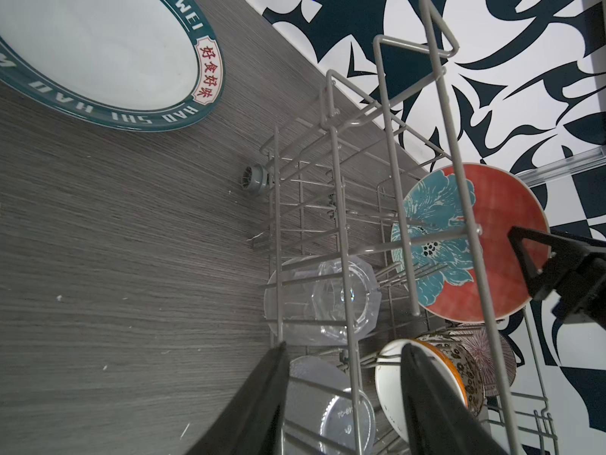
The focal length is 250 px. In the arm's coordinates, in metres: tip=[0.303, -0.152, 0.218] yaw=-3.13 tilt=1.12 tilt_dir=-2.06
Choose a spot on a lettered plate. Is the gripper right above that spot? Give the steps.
Lettered plate: pixel (122, 63)
Spot straight below the gripper: (177, 354)
Error right in the image ≈ -0.109 m
Error up in the image ≈ 0.235 m
Image right, in the arm's axes = (cos(yaw), sin(yaw)) = (cos(-3.13), sin(-3.13)) = (-1.000, -0.012)
Image up, in the arm's axes = (-sin(yaw), cos(yaw)) = (0.012, -1.000)
Move = error right × image right + error up × image up = -0.109 × (-1.000, -0.012) + 0.235 × (0.012, -1.000) = (0.112, -0.234) m
Target = tip + move = (0.303, -0.152) + (0.112, -0.234) = (0.415, -0.386) m
Length of the move = √(0.112² + (-0.234)²) = 0.259 m
Lined up (within 0.02 m)? 0.259 ≥ 0.02, so no
